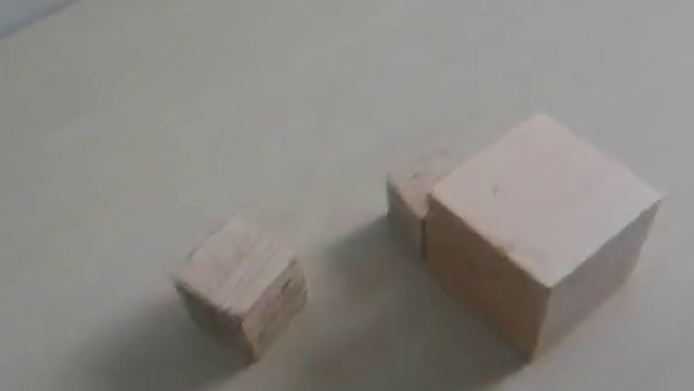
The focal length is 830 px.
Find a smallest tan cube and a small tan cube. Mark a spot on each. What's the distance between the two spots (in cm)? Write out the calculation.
Smallest tan cube: at (241, 285), depth: about 43.3 cm
Small tan cube: at (539, 225), depth: about 39.9 cm
Offset across the image: about 14.8 cm
Depth offset = 43.3 - 39.9 = 3.4 cm
Straight-line distance = sqrt(offset across the image^2 + depth offset^2) = sqrt(14.8^2 + 3.4^2) = 15.2 cm
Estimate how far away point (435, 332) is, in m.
0.460
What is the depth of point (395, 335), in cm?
46.1
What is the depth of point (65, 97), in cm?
58.8
